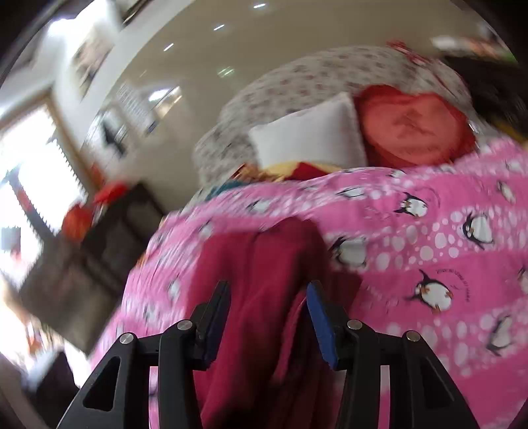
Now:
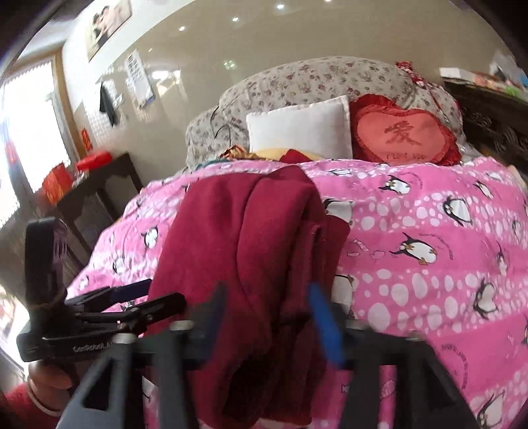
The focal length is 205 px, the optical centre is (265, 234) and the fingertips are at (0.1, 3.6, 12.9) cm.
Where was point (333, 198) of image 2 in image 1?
[345, 234]
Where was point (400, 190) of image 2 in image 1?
[417, 212]
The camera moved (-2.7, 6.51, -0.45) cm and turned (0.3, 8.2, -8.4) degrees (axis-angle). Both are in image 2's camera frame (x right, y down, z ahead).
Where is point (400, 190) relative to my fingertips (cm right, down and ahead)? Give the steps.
In image 1: (417, 212)
Lens distortion: too large to triangulate
Estimated depth ≈ 25.2 cm
Right of the camera ≈ 20.2 cm
Down from the camera ≈ -6.5 cm
Offset = (right, down, depth) − fingertips = (20.2, -6.5, 25.2) − (0.1, 3.6, 12.9) = (20.1, -10.1, 12.3) cm
Between the fingers? no
